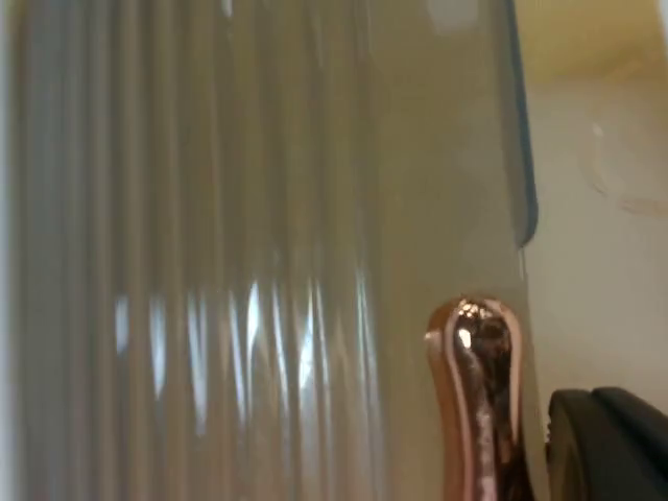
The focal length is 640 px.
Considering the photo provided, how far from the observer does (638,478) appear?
0.281ft

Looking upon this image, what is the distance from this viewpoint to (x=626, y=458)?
91 mm

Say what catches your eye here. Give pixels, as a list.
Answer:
- ribbed lid (262, 262)

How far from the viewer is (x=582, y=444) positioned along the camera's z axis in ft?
0.325

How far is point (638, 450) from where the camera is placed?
0.094 metres
